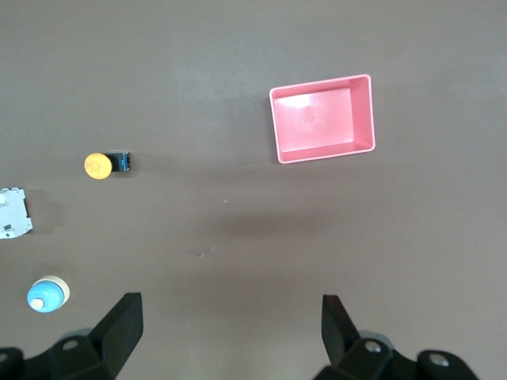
Before I do anything, I need to know how wide the yellow button at (97, 164) is. Reply in plain English.
=> I'd estimate 4.0 centimeters.
Quick one: depth of the yellow button at (97, 164)? Reply in plain English.
=> 44.4 centimeters, roughly.
